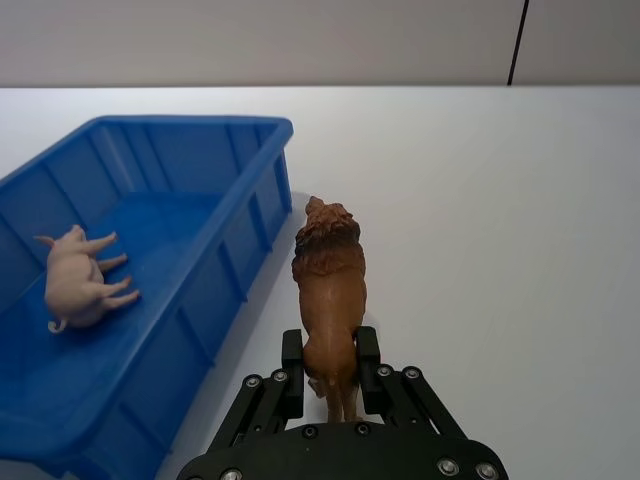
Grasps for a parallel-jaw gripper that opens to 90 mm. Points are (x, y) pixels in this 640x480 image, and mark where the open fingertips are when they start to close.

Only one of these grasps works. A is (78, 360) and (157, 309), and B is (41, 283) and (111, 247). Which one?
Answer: B

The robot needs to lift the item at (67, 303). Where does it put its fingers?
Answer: [[34, 309], [138, 261]]

